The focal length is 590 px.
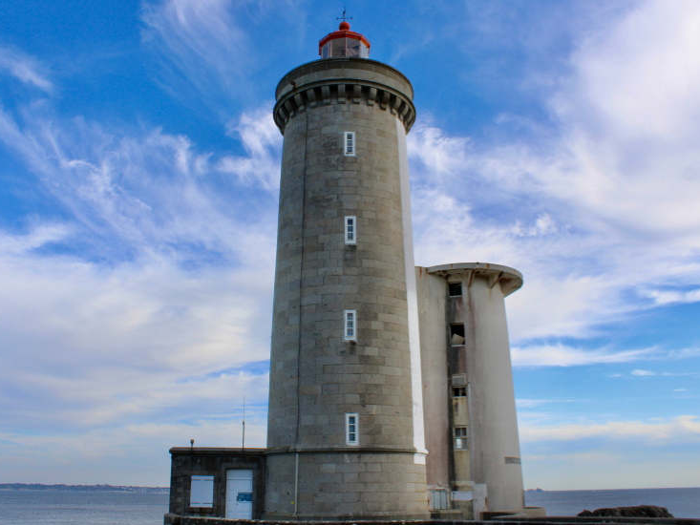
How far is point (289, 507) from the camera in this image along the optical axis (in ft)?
54.2

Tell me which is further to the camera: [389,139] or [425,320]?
[425,320]

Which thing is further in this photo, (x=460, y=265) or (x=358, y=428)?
(x=460, y=265)

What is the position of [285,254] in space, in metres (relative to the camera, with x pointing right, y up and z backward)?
(-2.10, 0.26, -19.13)

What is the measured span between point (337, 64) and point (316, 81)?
35.5 inches

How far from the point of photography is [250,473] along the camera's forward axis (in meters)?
19.3

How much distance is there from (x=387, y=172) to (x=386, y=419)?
26.1 ft

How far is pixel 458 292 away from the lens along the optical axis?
24894mm

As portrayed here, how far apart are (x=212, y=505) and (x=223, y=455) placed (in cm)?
158

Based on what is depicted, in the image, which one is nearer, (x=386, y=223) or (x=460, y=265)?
(x=386, y=223)

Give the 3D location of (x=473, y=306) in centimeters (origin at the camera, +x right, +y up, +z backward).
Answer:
(507, -182, -2457)

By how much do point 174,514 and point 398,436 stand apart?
7.71 m

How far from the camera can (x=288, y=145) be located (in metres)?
20.6

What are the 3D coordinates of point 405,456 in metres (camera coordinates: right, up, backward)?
(1.59, -5.58, -17.16)

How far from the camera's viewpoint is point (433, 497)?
20.2 metres

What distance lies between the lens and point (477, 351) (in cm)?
2388

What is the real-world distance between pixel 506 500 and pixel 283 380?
419 inches

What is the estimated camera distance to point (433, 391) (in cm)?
2299

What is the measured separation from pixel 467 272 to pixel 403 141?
647 cm

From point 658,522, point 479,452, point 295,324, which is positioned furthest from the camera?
point 479,452

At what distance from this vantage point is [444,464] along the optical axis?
73.1 feet

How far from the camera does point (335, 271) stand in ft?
59.2

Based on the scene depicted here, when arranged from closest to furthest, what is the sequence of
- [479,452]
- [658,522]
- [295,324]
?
[658,522], [295,324], [479,452]
